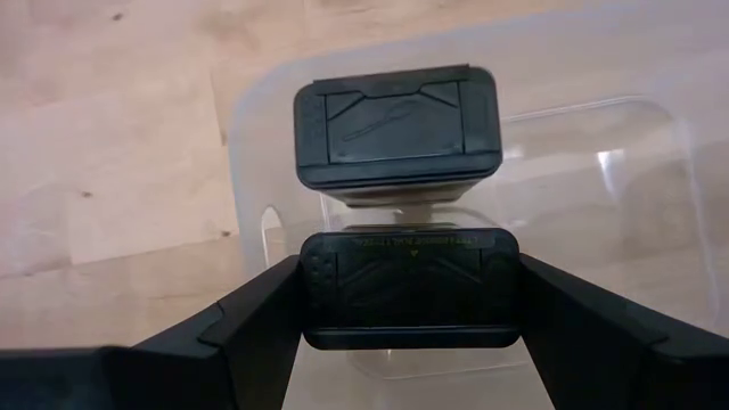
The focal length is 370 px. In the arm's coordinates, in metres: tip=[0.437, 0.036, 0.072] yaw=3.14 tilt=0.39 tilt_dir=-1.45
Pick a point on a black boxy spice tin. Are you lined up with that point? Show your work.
Black boxy spice tin: pixel (410, 286)
Where the gripper would land: (401, 272)
Offset right in the image ≈ 0.001 m
Offset up in the image ≈ -0.001 m
Image right, in the arm's axes = (cos(yaw), sin(yaw)) = (cos(3.14), sin(3.14)) = (-1.000, 0.002)
Image up, in the arm's axes = (-sin(yaw), cos(yaw)) = (-0.002, -1.000)
Move = offset right * image right + offset up * image up = 0.001 * (-1.000, 0.002) + (-0.001) * (-0.002, -1.000) = (-0.001, 0.001) m
Goal = tip + move = (0.437, 0.036) + (-0.001, 0.001) = (0.436, 0.037) m
Distance to move = sqrt((-0.001)^2 + 0.001^2) = 0.001 m
Lined up (within 0.02 m)? 0.001 < 0.02, so yes
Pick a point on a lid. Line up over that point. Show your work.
Lid: pixel (321, 286)
Where the gripper would land: (401, 272)
Offset right in the image ≈ -0.021 m
Offset up in the image ≈ -0.001 m
Image right, in the arm's axes = (cos(yaw), sin(yaw)) = (cos(3.14), sin(3.14)) = (-1.000, 0.002)
Image up, in the arm's axes = (-sin(yaw), cos(yaw)) = (-0.002, -1.000)
Move = offset right * image right + offset up * image up = -0.021 * (-1.000, 0.002) + (-0.001) * (-0.002, -1.000) = (0.021, 0.001) m
Goal = tip + move = (0.437, 0.036) + (0.021, 0.001) = (0.458, 0.037) m
Distance to move = sqrt(0.021^2 + 0.001^2) = 0.021 m
Lined up before the move (within 0.02 m)? 0.021 >= 0.02, so no
